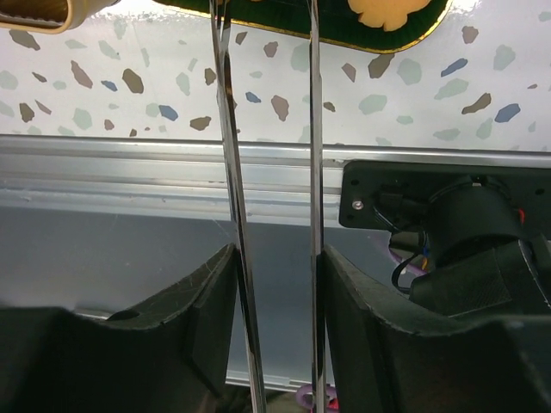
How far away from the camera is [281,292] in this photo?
1.370 feet

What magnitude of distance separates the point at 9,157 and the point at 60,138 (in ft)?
0.229

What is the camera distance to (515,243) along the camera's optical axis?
19.3 centimetres

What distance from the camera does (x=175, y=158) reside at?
0.967 ft

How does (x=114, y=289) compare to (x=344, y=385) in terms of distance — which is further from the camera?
(x=114, y=289)

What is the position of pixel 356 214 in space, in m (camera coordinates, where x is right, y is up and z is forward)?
(0.066, -0.003, 0.302)

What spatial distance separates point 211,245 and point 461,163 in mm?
254

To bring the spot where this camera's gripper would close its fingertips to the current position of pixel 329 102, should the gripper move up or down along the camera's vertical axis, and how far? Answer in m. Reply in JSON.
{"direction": "up", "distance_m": 0.096}

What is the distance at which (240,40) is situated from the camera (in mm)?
220

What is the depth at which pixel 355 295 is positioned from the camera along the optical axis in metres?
0.088

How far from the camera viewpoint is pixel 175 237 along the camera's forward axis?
0.369 meters

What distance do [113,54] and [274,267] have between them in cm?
25.3

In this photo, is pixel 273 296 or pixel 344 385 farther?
pixel 273 296

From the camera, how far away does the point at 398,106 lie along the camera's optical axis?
0.777 feet

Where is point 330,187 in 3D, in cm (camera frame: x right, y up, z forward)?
(4.1, 2.1, 29.5)

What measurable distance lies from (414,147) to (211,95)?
158 millimetres

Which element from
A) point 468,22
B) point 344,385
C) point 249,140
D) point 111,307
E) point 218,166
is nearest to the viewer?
point 344,385

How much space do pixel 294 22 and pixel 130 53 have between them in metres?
0.120

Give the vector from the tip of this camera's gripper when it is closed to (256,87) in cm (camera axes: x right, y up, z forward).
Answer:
(-1.7, 10.7, 9.1)

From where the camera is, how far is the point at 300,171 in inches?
11.31

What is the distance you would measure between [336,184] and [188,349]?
24.1 centimetres

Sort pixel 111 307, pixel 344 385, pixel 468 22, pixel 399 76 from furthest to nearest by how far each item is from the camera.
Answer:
1. pixel 111 307
2. pixel 399 76
3. pixel 468 22
4. pixel 344 385

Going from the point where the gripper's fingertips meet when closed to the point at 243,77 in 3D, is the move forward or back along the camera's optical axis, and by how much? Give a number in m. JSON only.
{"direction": "forward", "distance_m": 0.088}

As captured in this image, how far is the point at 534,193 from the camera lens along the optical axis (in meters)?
0.265

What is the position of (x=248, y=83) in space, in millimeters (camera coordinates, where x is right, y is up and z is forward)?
(-24, 91, 240)

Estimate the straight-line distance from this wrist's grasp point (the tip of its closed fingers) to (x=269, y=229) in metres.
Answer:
0.192

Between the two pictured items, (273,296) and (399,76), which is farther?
(273,296)
